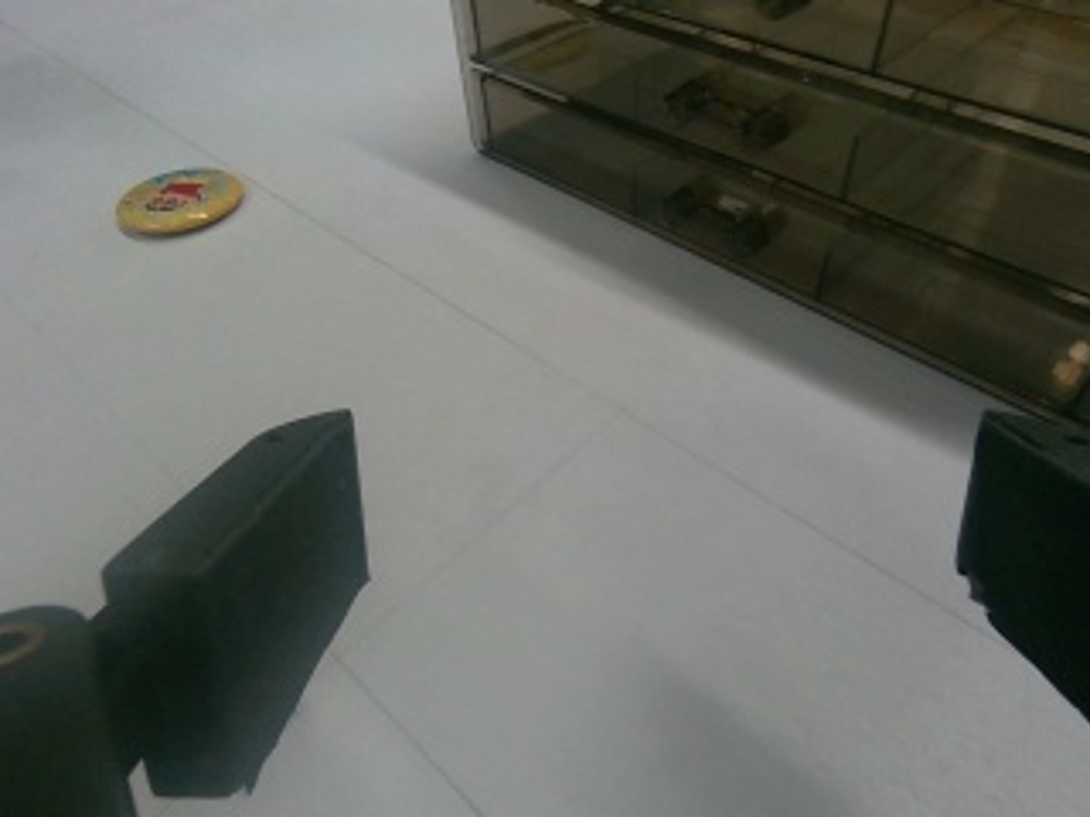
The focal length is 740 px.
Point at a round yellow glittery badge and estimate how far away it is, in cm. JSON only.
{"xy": [178, 202], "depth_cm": 26.7}
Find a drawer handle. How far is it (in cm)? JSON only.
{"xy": [744, 219], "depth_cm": 22.3}
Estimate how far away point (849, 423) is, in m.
0.194
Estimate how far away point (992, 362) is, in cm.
19.5
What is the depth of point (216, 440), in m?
0.197
